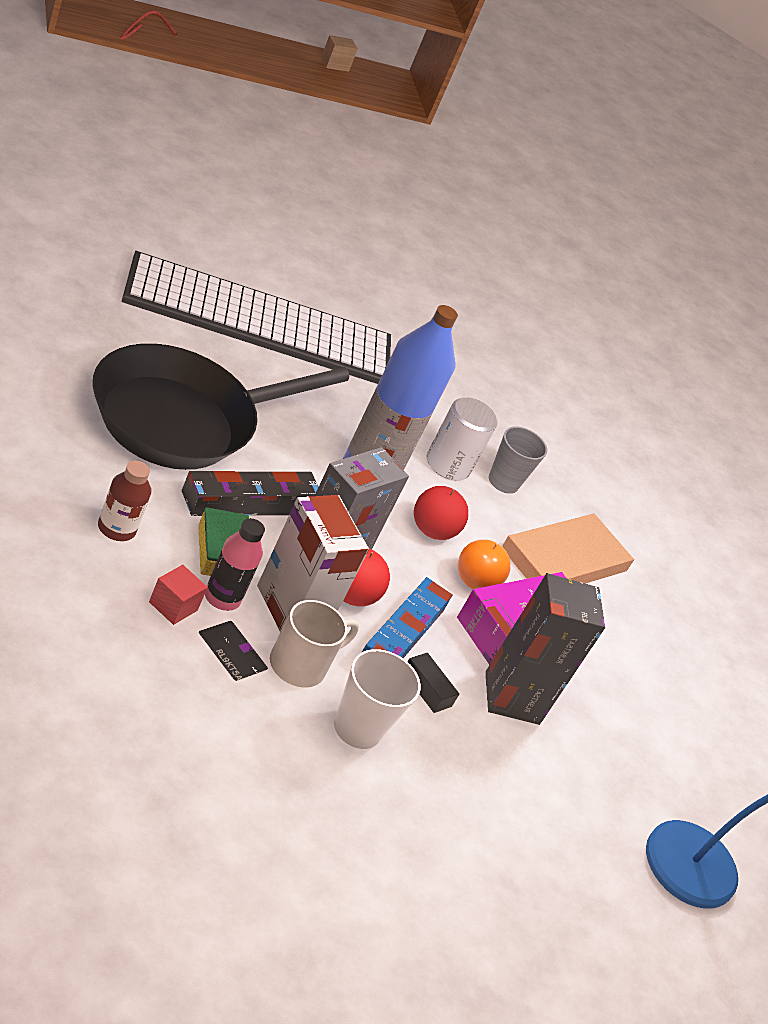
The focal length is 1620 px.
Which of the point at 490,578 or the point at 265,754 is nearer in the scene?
the point at 265,754

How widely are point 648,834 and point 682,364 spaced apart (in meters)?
1.127

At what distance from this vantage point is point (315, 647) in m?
1.987

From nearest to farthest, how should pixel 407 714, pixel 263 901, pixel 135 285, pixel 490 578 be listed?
pixel 263 901, pixel 407 714, pixel 490 578, pixel 135 285

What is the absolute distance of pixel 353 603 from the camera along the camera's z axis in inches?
84.56

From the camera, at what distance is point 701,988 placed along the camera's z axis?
192.4cm

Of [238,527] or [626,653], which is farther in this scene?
[626,653]

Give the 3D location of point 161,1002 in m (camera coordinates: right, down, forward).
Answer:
(-0.228, 0.502, 1.654)

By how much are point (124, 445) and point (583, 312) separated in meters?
1.056

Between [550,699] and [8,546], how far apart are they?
2.367 ft

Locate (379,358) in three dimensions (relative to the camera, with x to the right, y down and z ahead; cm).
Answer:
(-0.7, -24.5, 258.2)

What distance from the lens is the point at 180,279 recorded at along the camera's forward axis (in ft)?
8.330

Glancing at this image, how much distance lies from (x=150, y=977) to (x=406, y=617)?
644 millimetres

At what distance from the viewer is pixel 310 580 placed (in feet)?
6.617

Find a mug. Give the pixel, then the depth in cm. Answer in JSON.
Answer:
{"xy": [310, 643], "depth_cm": 198.4}

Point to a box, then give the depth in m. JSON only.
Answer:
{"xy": [411, 619], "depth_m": 2.145}

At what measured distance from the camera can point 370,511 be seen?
215.7 centimetres

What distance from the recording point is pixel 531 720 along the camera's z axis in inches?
84.09

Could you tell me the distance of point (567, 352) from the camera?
9.292ft
